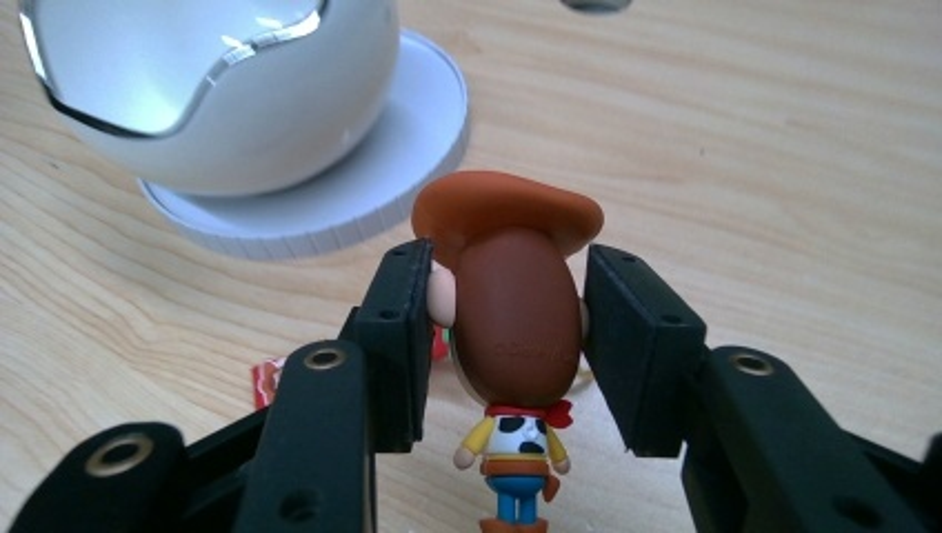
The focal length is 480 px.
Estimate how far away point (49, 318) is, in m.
0.201
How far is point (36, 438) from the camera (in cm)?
17.2
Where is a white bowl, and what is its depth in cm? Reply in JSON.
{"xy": [221, 92], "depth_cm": 14.5}
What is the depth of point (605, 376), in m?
0.090
